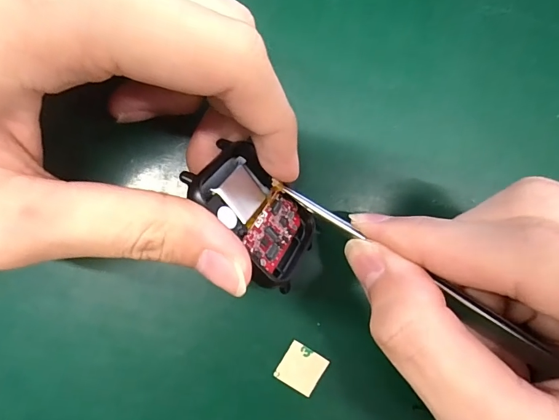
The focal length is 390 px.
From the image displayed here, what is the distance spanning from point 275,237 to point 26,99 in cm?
7.9

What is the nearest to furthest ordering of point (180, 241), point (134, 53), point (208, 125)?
point (134, 53) → point (180, 241) → point (208, 125)

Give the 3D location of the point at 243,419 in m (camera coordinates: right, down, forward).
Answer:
(-0.014, 0.077, 0.141)

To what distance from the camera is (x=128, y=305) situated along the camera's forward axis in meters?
0.14

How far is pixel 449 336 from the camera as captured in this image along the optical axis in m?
0.10

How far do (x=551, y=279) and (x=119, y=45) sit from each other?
106mm

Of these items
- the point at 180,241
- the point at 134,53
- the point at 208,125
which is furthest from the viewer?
the point at 208,125

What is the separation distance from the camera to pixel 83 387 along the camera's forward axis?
0.442ft

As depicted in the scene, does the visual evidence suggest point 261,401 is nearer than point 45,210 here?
No

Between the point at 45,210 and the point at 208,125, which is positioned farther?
the point at 208,125

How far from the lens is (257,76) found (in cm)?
9.6

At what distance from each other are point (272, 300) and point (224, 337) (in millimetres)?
22

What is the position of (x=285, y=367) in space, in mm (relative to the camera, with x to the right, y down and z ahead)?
(2, 58, 143)

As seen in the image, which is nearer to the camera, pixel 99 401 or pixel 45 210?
pixel 45 210

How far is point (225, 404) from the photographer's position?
0.14 metres

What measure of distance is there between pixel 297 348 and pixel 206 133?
84mm

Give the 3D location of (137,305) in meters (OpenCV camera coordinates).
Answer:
(-0.052, 0.035, 0.138)

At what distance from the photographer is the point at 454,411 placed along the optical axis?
0.10 meters

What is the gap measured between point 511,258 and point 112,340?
12.6cm

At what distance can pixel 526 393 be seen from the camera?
9.7 cm

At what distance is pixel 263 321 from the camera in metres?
0.14

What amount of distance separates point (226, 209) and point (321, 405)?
0.08 meters

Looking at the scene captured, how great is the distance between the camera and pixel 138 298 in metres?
0.14
